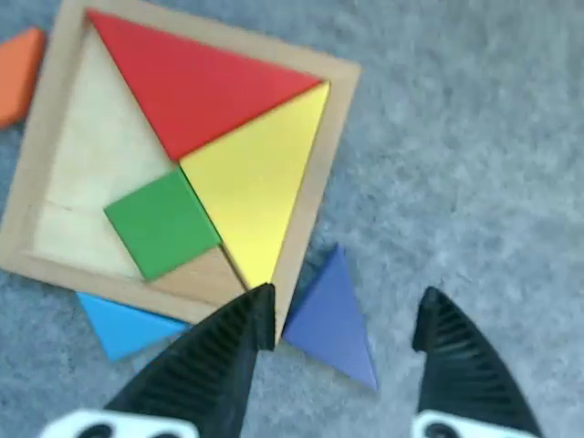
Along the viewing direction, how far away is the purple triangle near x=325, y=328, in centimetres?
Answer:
Close to 17.5 cm.
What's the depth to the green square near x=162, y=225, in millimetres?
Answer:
Around 172 mm.
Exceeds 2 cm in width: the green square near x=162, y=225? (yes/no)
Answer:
Yes.
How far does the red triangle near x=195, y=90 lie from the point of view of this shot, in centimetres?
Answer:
Maybe 16.9 cm.
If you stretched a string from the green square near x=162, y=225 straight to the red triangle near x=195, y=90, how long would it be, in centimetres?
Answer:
Straight line: 5.7 cm.
